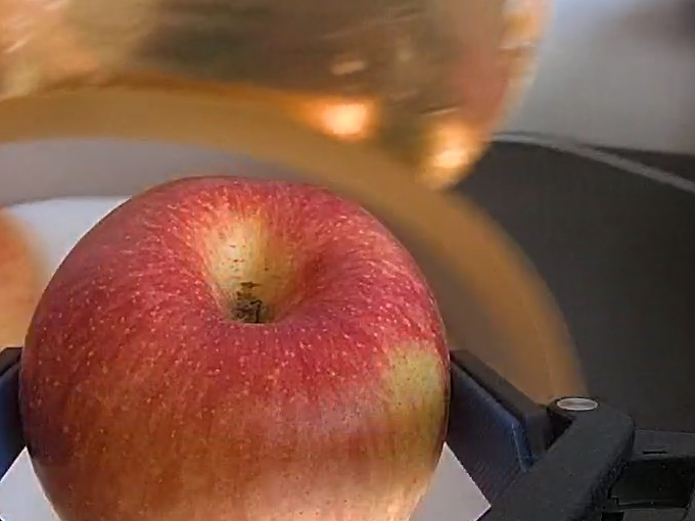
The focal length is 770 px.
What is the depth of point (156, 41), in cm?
41.4
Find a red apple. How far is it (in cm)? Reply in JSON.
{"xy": [232, 368], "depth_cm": 10.1}
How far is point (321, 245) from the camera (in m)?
0.120
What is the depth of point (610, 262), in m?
0.424
